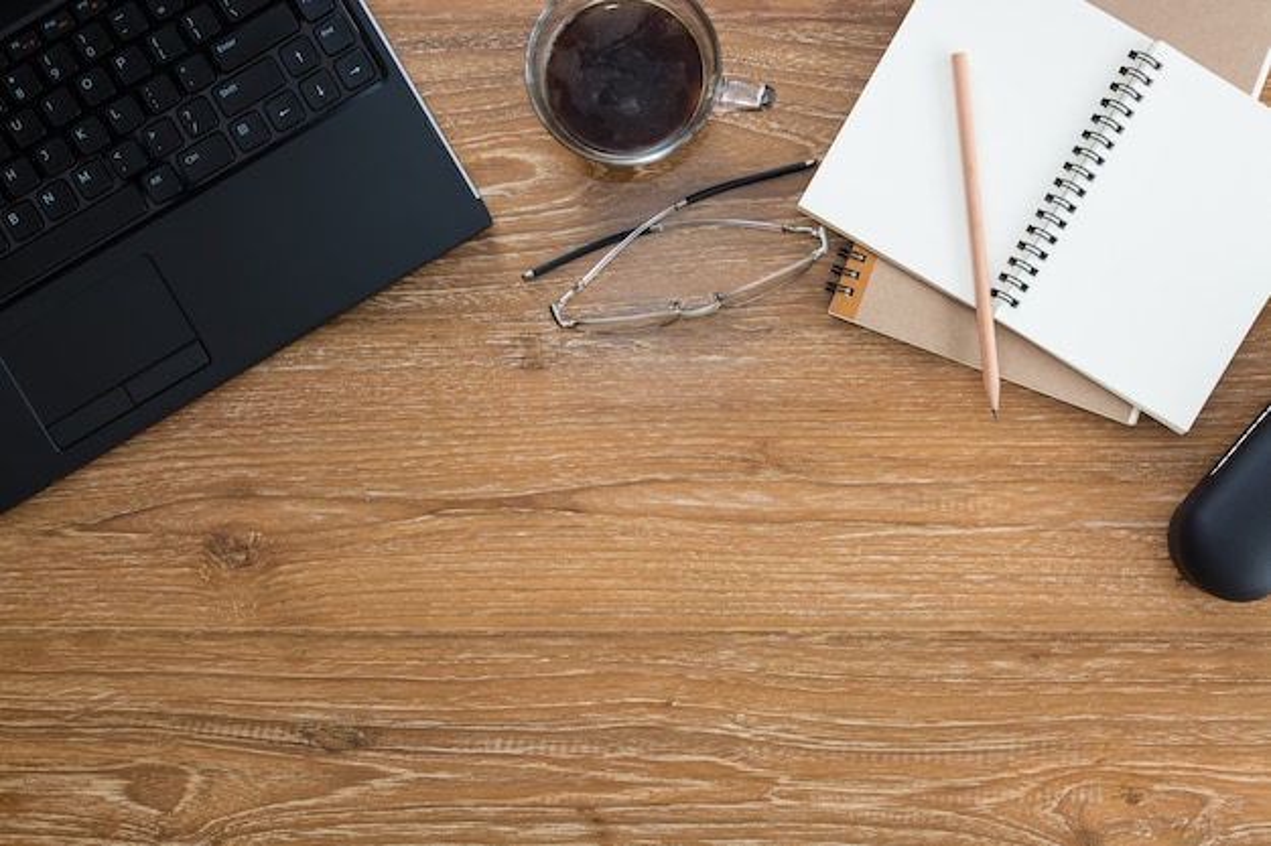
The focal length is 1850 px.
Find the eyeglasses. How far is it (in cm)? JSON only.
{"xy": [664, 226], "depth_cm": 90.3}
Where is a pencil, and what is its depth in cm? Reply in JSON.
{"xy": [977, 228], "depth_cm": 88.0}
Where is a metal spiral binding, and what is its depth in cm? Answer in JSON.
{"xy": [1077, 175], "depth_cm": 88.3}
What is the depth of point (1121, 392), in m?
0.879
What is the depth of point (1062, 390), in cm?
88.9
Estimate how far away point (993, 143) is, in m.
0.891
